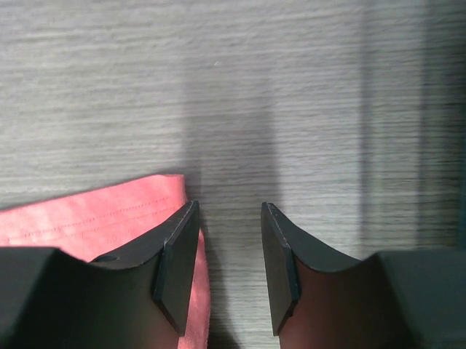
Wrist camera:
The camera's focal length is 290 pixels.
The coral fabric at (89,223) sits 0.081 metres from the gripper's fingertips.
